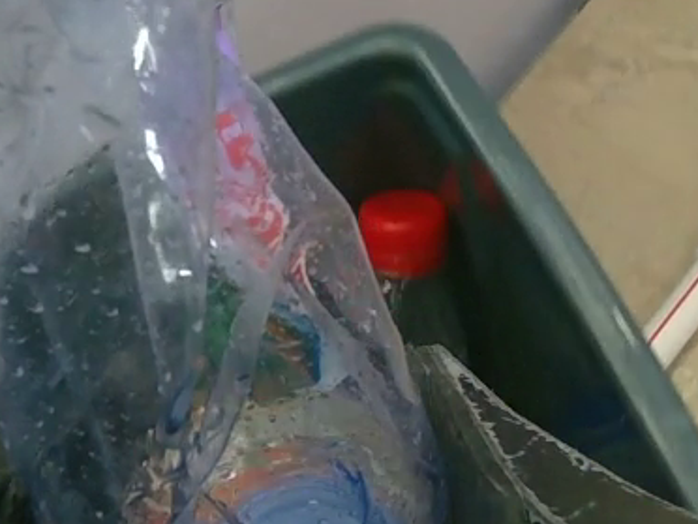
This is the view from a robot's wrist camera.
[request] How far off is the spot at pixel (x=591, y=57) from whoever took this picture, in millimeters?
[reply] 623
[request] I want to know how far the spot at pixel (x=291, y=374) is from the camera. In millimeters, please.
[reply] 98
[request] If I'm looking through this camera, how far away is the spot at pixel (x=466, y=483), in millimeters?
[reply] 103
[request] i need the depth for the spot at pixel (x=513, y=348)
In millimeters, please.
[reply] 262
